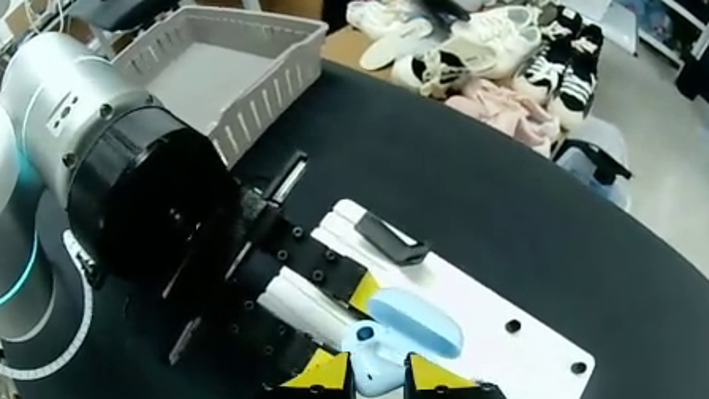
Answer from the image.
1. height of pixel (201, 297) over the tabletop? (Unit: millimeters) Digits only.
145
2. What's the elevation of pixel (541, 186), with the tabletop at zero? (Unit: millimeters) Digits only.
0
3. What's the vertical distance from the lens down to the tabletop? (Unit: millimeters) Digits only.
293
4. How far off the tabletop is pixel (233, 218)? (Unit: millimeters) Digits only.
155
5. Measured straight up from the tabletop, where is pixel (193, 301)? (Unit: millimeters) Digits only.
145
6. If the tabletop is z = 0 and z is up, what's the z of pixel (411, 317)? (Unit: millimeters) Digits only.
152
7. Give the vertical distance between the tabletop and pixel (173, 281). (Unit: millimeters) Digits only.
156
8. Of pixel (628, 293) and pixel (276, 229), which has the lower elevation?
pixel (628, 293)
